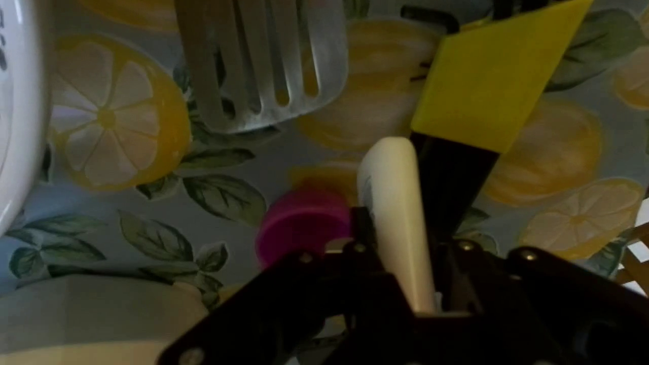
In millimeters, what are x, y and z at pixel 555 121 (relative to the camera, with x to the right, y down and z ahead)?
(123, -34, 200)

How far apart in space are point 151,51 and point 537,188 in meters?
0.23

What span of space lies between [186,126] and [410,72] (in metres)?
0.12

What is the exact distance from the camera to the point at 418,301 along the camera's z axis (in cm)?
13.0

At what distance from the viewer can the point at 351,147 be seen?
0.20 meters

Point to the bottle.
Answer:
(397, 203)

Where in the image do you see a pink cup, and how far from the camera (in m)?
(299, 223), 0.205 m

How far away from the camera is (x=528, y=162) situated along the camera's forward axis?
8.53 inches

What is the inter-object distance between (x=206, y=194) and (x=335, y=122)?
0.09 metres

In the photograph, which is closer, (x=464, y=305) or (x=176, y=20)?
(x=464, y=305)

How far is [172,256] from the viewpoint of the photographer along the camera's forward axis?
25.1 centimetres

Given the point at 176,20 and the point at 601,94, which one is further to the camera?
the point at 601,94

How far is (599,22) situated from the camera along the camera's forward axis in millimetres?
168

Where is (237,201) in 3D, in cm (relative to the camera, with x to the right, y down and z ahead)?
(-5.4, 1.0, 22.3)

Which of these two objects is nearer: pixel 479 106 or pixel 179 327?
pixel 479 106

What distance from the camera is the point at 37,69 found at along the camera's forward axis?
97 millimetres

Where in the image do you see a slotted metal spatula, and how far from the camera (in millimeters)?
(268, 96), 159 millimeters

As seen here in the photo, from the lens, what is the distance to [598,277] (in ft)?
0.36

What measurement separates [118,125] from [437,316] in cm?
17.3

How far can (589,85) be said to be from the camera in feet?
0.62
